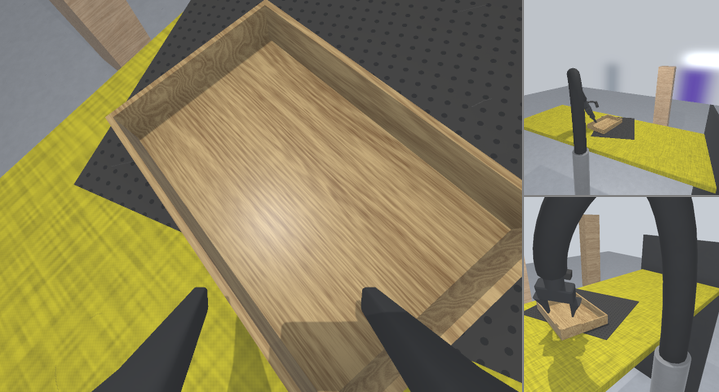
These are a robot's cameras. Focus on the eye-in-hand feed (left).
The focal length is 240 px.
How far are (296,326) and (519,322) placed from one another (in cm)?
12.2

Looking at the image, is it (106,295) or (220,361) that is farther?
(106,295)

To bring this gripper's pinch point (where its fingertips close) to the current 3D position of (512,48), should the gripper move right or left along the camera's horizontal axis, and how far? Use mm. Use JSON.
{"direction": "right", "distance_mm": 183}

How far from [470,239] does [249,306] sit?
0.140 meters

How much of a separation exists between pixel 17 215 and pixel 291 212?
235 millimetres

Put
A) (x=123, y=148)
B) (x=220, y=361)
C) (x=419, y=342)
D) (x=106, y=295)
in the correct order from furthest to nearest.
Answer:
(x=123, y=148) → (x=106, y=295) → (x=220, y=361) → (x=419, y=342)

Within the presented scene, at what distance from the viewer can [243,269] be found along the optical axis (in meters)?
0.158

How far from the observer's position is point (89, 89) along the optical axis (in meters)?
1.507

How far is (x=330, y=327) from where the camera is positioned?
140mm

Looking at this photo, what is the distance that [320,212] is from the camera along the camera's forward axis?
6.37 inches

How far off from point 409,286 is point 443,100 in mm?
139

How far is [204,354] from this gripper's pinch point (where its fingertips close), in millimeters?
84

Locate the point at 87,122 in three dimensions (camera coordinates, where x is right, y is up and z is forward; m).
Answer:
(-0.165, 0.069, 0.224)

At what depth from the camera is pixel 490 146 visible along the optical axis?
0.529 feet

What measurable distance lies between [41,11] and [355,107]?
2814 millimetres

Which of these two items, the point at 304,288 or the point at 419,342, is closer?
the point at 419,342

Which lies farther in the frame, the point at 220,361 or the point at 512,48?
the point at 512,48

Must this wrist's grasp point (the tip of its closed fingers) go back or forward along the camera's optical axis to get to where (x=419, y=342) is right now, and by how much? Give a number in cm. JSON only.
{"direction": "back", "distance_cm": 3.4}

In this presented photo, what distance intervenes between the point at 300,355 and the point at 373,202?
106 mm

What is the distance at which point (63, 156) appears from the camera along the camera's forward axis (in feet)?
0.709

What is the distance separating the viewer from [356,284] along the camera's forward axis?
14.5 centimetres

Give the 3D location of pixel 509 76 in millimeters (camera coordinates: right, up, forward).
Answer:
(184, 89, 174)

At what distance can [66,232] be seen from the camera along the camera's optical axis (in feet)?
0.628

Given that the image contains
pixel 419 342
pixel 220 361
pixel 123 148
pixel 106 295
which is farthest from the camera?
pixel 123 148

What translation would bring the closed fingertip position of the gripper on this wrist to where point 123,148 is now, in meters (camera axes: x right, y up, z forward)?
(-0.132, 0.088, 0.103)

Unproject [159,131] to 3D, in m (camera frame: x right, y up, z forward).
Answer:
(-0.088, 0.056, 0.203)

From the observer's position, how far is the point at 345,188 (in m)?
0.164
